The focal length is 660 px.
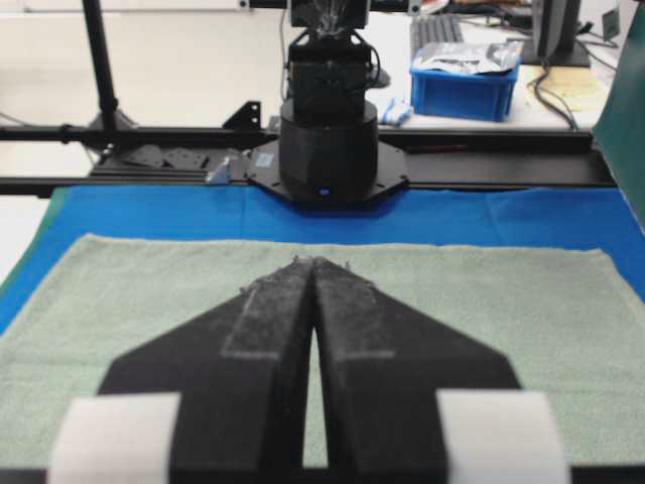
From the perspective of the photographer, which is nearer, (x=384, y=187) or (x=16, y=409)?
(x=16, y=409)

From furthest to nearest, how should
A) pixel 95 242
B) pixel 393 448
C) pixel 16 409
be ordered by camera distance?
pixel 95 242
pixel 16 409
pixel 393 448

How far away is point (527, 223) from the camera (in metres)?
0.650

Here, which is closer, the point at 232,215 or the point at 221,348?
the point at 221,348

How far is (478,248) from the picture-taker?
0.607 m

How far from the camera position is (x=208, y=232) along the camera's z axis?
2.092ft

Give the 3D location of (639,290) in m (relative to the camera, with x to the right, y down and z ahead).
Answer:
(0.274, 0.034, 0.559)

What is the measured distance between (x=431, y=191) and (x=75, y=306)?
0.379 m

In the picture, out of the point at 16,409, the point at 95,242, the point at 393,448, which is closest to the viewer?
the point at 393,448

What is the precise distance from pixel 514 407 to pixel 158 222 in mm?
602

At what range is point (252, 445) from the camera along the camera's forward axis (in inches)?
3.09

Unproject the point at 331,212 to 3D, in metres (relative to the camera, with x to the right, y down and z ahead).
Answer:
(0.013, -0.040, 0.664)

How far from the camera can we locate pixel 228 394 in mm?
81

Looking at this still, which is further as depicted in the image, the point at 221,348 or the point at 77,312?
the point at 77,312

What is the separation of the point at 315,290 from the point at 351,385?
55mm

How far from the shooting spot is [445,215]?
0.667 m

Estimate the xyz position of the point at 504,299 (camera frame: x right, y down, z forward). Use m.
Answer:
(0.155, 0.040, 0.545)

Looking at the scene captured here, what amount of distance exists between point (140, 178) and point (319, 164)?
21.8 cm

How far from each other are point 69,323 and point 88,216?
16.1cm

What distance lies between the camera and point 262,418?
0.265 feet

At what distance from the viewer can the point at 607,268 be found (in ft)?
1.914

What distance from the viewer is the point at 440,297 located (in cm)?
54.5

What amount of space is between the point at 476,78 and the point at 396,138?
164mm
